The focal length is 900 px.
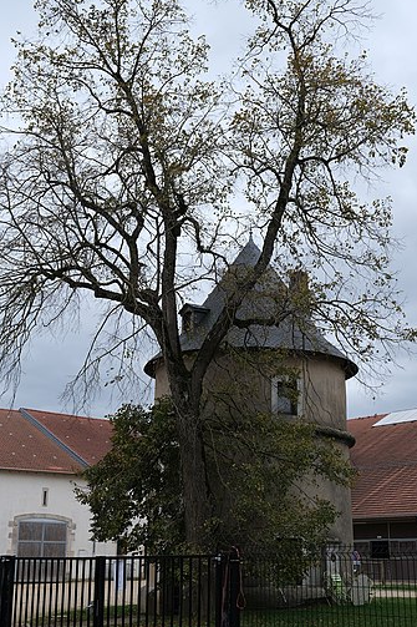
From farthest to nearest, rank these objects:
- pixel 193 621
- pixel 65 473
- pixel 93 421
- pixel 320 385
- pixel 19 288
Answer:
pixel 93 421 → pixel 65 473 → pixel 320 385 → pixel 19 288 → pixel 193 621

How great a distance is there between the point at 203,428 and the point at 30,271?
581 centimetres

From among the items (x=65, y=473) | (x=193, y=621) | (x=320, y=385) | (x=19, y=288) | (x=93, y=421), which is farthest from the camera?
(x=93, y=421)

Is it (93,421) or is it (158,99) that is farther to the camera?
(93,421)

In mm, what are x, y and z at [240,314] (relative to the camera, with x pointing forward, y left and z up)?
(24701, -893, -35)

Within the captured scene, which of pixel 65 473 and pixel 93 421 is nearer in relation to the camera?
pixel 65 473

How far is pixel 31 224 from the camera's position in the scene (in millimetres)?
20534

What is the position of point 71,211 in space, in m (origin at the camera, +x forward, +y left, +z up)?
(20.88, 3.19, 2.37)

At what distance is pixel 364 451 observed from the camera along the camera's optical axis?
38.9m

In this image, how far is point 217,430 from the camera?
22960 millimetres

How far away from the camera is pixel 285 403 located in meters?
26.6

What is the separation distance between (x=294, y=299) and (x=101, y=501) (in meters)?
7.40

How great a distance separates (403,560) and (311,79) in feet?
47.0

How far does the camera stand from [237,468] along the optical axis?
22071mm

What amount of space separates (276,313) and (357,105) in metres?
5.00

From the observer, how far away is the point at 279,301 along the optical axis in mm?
19936

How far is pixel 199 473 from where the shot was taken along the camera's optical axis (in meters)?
21.6

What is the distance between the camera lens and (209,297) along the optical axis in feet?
95.1

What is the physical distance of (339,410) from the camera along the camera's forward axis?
1087 inches

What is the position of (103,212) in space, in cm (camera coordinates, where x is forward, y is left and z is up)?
(2116, 247, 238)

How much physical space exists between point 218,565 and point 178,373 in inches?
543

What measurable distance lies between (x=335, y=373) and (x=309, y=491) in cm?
386

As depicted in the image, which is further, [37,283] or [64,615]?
[37,283]
